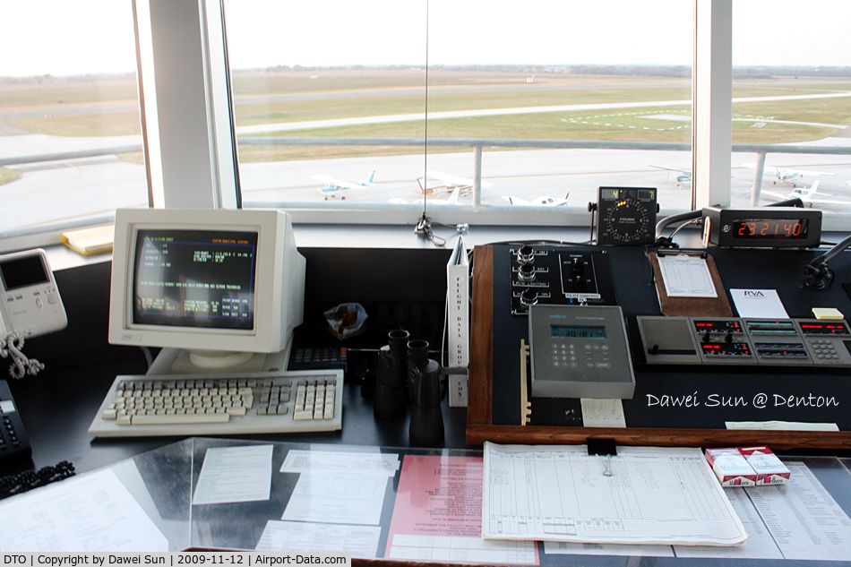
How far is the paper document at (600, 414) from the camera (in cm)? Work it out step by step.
Opposite edges: (581, 412), (623, 412)
Actual size ~ 10.3 cm
Apparent size = 623 - 581 = 42 px
Focal length ~ 510 px
Depth = focal length * actual size / apparent size = 510 * 10.3 / 42 = 125.1 cm
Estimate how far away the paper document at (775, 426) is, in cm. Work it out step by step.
Opposite edges: (725, 424), (837, 426)
Actual size ~ 26.9 cm
Apparent size = sqrt((837 - 725)**2 + (426 - 424)**2) = 112 px
Depth = focal length * actual size / apparent size = 510 * 26.9 / 112 = 122.5 cm
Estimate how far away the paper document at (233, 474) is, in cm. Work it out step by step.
Opposite edges: (198, 475), (271, 475)
Actual size ~ 16.4 cm
Apparent size = 271 - 198 = 73 px
Depth = focal length * actual size / apparent size = 510 * 16.4 / 73 = 114.6 cm
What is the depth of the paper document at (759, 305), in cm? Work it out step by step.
Opposite edges: (730, 289), (788, 317)
Actual size ~ 18.6 cm
Apparent size = sqrt((788 - 730)**2 + (317 - 289)**2) = 64 px
Depth = focal length * actual size / apparent size = 510 * 18.6 / 64 = 148.2 cm
